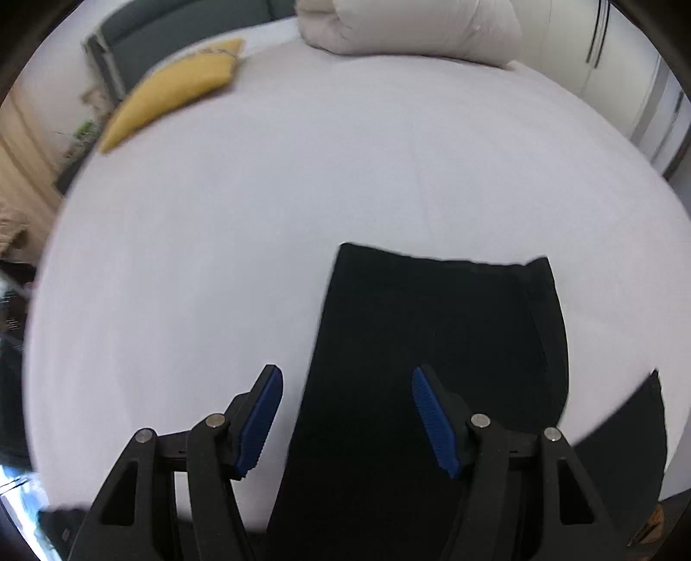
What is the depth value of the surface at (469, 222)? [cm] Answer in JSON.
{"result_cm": 19.1}
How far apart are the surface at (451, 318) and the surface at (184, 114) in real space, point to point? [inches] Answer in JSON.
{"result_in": 24.9}
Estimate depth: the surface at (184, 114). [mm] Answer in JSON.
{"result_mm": 389}
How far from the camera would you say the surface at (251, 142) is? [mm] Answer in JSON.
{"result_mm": 272}
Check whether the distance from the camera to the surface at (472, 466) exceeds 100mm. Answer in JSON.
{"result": false}
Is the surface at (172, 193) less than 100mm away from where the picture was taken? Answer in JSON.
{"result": false}
